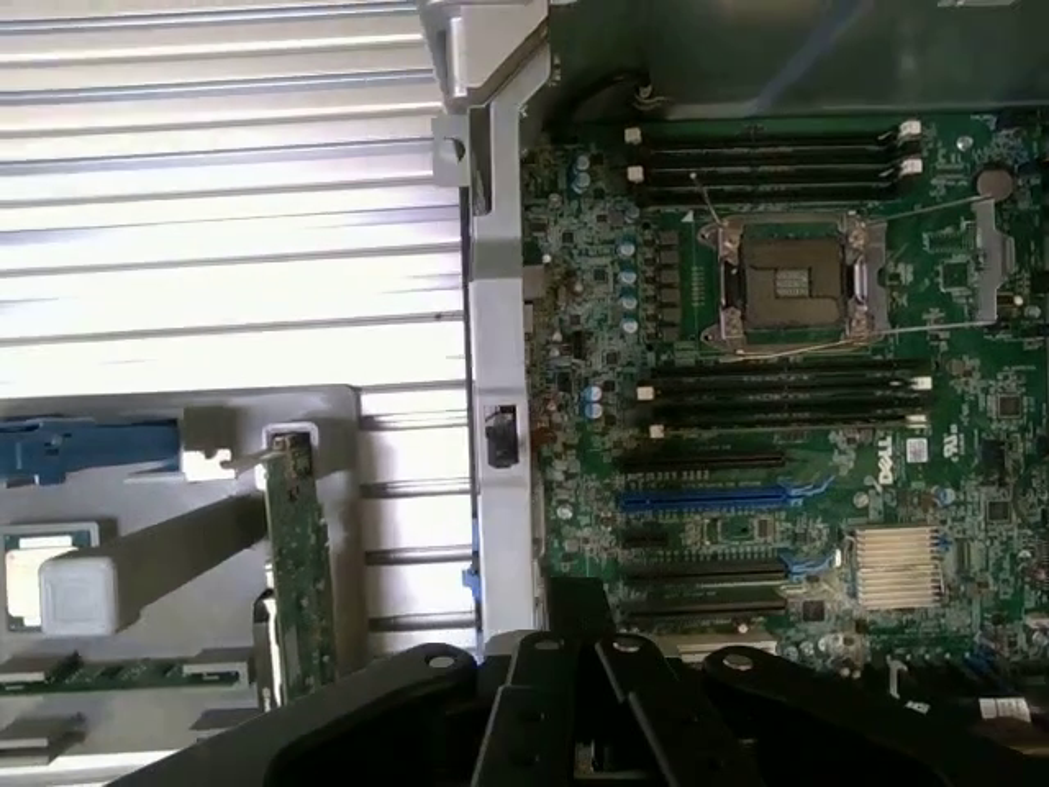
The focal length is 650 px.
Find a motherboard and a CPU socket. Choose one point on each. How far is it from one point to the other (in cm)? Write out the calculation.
Motherboard: at (789, 323), depth ≈ 35.0 cm
CPU socket: at (795, 286), depth ≈ 35.0 cm
Gap in the image plane ≈ 2.1 cm
Depth gap = 35.0 − 35.0 = 0.0 cm
Total distance = √(gap in the image plane² + depth gap²) = √(2.1² + 0.0²) = 2.1 cm
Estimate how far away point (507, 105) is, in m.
0.217
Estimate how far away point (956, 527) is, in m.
0.354
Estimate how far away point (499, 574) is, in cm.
20.3
